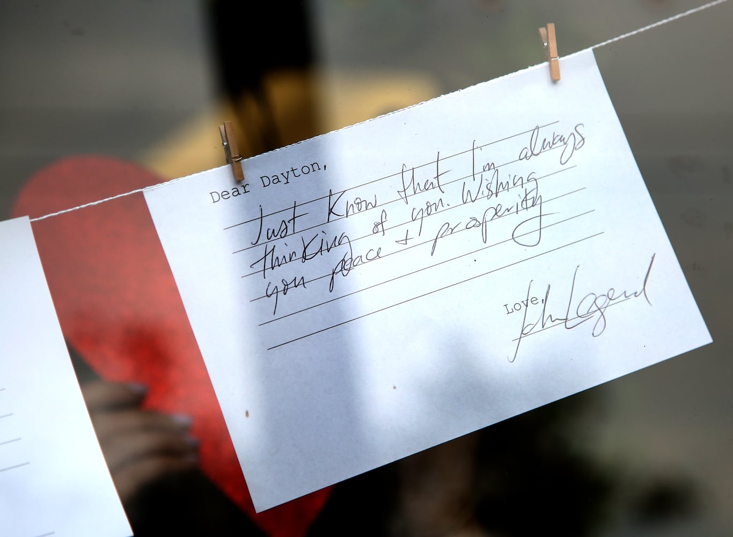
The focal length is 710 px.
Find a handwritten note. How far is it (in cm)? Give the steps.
Position in the image: (422, 276)
Opposite edges: (202, 346), (651, 205)
Apparent span = √((651 − 202)² + (346 − 205)²) = 471 px
Physical span ≈ 18.9 cm
Depth = focal length × physical span / apparent span = 710 × 18.9 / 471 = 28.5 cm
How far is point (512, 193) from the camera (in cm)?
29.1
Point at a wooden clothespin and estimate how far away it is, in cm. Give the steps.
Position in the image: (232, 150)
Opposite edges: (224, 122), (240, 180)
Apparent span = √((240 − 224)² + (180 − 122)²) = 60 px
Physical span ≈ 2.4 cm
Depth = focal length × physical span / apparent span = 710 × 2.4 / 60 = 28.4 cm
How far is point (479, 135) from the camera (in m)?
0.290
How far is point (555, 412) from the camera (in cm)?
28.9
